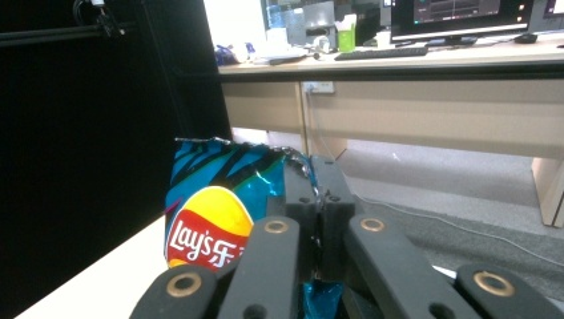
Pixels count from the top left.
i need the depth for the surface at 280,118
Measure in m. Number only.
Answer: 1.770
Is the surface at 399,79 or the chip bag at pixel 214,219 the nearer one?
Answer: chip bag at pixel 214,219
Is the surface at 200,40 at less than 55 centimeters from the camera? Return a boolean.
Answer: False
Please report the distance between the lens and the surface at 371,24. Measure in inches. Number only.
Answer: 70.5
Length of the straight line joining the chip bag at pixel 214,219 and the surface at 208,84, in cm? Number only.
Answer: 124.7
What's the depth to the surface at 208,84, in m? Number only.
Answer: 1.290
